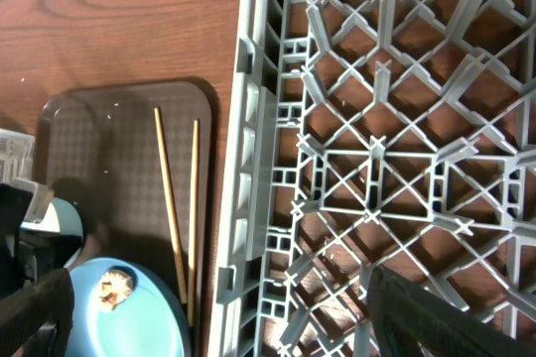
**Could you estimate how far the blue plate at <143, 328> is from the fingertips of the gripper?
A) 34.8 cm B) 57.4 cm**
A)

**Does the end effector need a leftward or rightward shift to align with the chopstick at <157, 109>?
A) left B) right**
A)

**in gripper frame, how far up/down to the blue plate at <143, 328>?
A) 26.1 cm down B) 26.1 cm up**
A)

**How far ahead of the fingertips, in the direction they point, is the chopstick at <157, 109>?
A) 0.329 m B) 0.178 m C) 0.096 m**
A)

